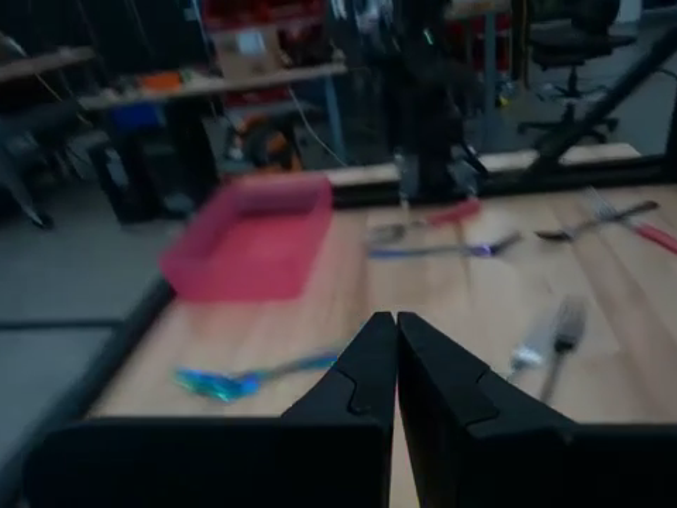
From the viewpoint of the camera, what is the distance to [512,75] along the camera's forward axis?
11.691 feet

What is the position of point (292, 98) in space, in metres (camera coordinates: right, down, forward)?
(-0.341, -1.174, 3.470)

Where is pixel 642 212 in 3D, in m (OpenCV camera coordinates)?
(0.420, -0.058, 0.606)

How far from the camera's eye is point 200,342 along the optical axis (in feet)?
1.758

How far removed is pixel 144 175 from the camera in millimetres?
2922

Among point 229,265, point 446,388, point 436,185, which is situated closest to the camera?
point 446,388

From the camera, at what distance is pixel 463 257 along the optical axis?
58.9cm

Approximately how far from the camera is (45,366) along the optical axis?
1.962 meters

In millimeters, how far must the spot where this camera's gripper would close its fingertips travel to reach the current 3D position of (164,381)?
446

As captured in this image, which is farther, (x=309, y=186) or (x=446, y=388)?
(x=309, y=186)

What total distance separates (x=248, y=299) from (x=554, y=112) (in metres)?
3.437

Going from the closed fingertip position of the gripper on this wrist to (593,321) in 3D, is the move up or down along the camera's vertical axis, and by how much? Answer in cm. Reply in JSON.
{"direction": "down", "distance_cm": 4.8}

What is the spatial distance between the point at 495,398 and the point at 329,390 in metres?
0.024

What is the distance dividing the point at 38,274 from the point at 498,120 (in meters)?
3.219

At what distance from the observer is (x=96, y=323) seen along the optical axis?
216.1cm

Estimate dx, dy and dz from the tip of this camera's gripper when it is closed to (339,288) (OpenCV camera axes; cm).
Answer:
(-1.4, 2.4, 47.1)

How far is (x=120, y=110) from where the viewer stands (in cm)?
303.5

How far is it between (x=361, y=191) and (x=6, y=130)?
3379 millimetres

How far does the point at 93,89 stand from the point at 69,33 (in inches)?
24.44

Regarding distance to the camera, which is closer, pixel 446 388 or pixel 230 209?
pixel 446 388

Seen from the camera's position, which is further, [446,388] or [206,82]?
[206,82]

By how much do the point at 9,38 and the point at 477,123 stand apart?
356.2 centimetres

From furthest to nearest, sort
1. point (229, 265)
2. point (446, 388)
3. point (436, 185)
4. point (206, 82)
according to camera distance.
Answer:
point (206, 82), point (436, 185), point (229, 265), point (446, 388)

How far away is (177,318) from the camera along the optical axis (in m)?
0.587

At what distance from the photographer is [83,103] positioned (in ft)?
9.756

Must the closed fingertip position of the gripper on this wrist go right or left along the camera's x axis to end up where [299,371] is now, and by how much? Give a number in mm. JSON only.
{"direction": "left", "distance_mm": 55}

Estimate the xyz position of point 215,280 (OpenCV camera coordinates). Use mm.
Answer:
(-153, 32, 576)
